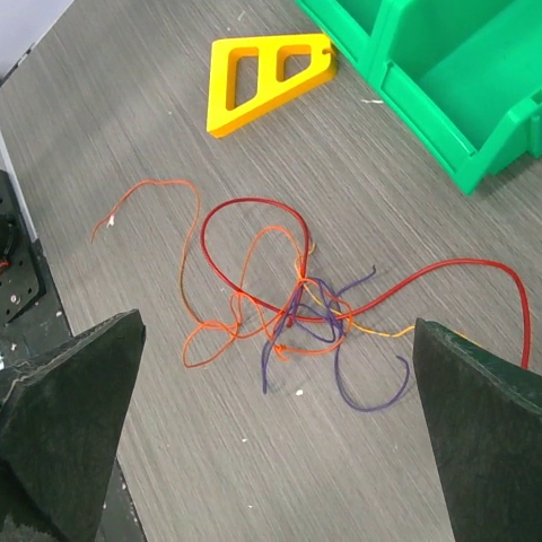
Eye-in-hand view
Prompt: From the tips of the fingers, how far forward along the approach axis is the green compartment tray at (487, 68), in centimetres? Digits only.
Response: 26.2

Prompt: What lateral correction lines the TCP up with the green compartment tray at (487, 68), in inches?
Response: right: 5.9

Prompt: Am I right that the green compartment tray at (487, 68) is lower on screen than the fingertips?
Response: no

